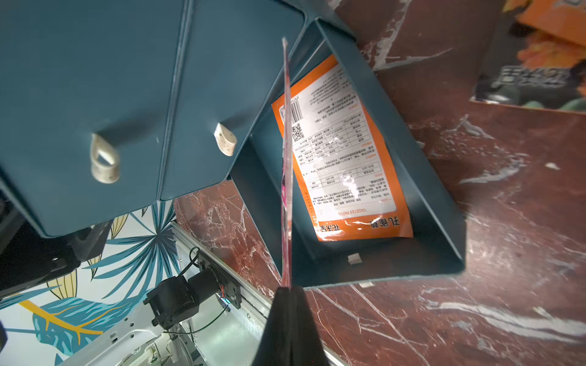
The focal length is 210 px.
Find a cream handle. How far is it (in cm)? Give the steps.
Pixel: (104, 172)
Edge pixels: (104, 140), (104, 183)
Span in the image = 183 - 140 = 43 px
Real span: about 2.1 cm
Depth = focal length * real span / span in the image = 210 * 2.1 / 43 = 10.3 cm
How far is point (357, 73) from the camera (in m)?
0.150
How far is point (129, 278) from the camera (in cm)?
67.5
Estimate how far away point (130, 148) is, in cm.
12.8
